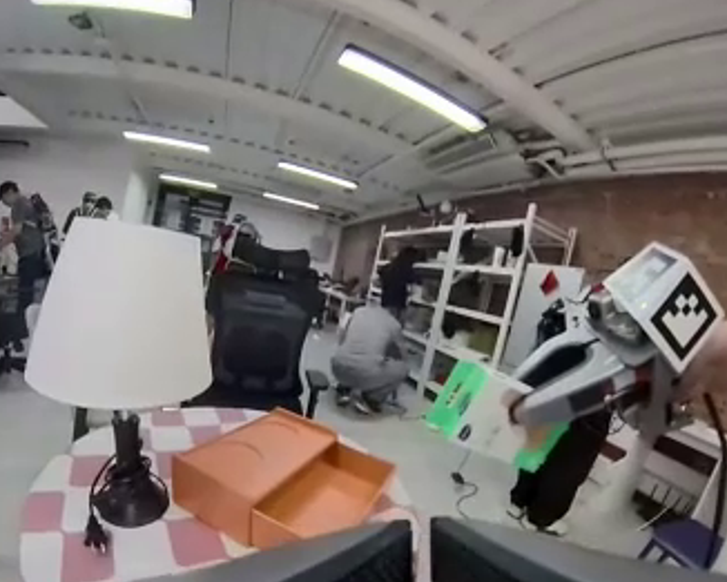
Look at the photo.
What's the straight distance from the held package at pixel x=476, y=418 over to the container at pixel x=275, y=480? 0.30 meters.
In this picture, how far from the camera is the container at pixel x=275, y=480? 0.40 meters.
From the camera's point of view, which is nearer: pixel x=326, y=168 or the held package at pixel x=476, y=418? The held package at pixel x=476, y=418.
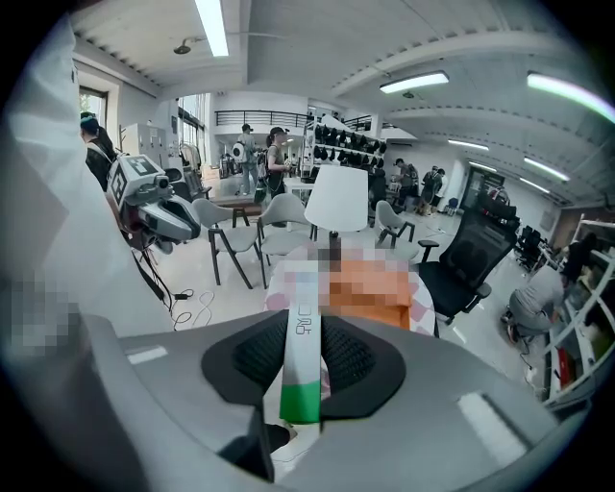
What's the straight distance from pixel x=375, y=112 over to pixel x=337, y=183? 4.48 meters.
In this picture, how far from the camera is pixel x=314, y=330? 0.09 meters.
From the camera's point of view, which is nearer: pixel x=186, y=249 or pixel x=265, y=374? Pixel x=265, y=374.
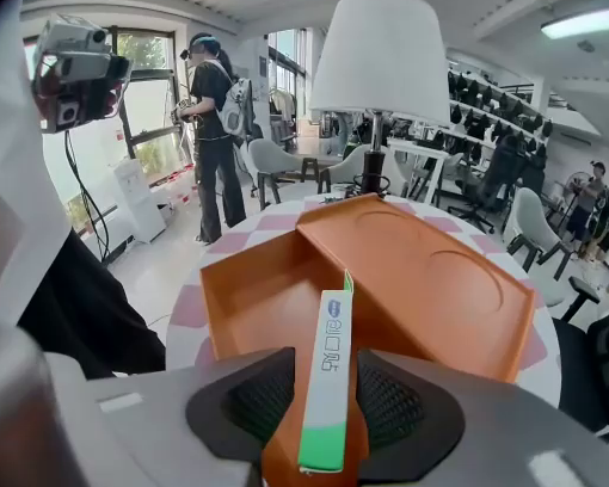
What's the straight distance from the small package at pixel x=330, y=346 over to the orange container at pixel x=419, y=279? 0.10 meters.
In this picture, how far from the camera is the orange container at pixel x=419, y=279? 0.13 meters.
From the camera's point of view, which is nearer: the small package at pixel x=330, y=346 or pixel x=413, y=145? The small package at pixel x=330, y=346.
